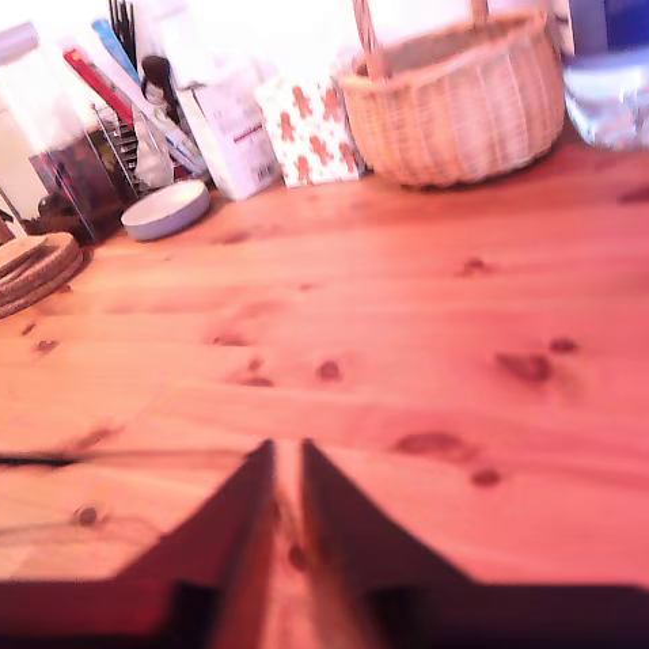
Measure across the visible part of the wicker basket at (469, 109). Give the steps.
Physical span ≈ 20.4 cm
Edge pixels: (344, 93), (562, 93)
Apparent span = 562 − 344 = 218 px
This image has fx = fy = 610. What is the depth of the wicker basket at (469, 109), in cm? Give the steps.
Depth = focal length × physical span / apparent span = 610 × 20.4 / 218 = 57.1 cm
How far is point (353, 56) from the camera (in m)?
0.718
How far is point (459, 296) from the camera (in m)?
0.457
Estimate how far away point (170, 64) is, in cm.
82.1
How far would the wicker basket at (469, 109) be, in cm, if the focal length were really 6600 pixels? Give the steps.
Depth = focal length × physical span / apparent span = 6600 × 20.4 / 218 = 617.6 cm
